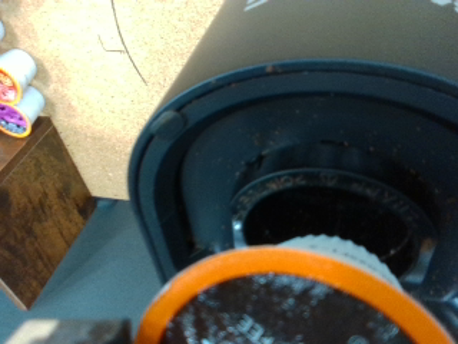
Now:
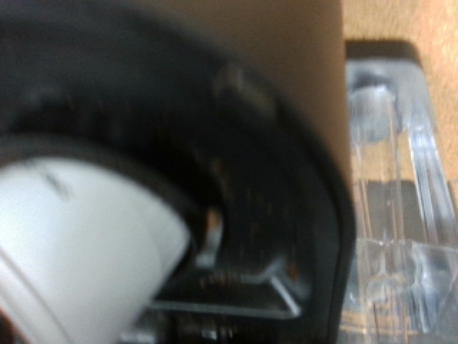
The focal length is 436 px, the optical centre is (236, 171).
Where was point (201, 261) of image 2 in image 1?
[407, 280]
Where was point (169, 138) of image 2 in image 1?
[420, 174]
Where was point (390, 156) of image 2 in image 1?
out of view
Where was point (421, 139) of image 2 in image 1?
out of view
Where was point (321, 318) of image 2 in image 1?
out of view
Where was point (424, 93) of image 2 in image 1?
out of view
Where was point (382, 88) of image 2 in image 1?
out of view
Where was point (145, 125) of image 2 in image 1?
[402, 162]
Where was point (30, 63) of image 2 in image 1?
[331, 109]
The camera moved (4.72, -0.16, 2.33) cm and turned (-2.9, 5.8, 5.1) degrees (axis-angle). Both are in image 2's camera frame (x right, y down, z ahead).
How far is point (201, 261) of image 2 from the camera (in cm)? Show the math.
Same point in image 1: (407, 280)
Lens distortion: small
Corrected for the turn = (407, 280) rotated by (2.9, -5.8, -5.1) degrees = (364, 241)
Shift in x = 364 − 201 = 163 px
Pixels from centre = 364 − 236 = 128 px
Depth = (focal length × move right − pixels from centre × move ahead) ÷ shift = (436 × 4.72 − 128 × 2.33) ÷ 163 = (2057.92 − 298.24) ÷ 163 = 1759.68 ÷ 163 = 10.8 cm
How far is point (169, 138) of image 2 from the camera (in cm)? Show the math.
Same point in image 1: (420, 174)
Lens distortion: small
Corrected for the turn = (420, 174) rotated by (2.9, -5.8, -5.1) degrees = (369, 138)
Shift in x = 369 − 169 = 200 px
Pixels from centre = 369 − 236 = 133 px
Depth = (focal length × move right − pixels from centre × move ahead) ÷ shift = (436 × 4.72 − 133 × 2.33) ÷ 200 = (2057.92 − 309.89) ÷ 200 = 1748.03 ÷ 200 = 8.7 cm
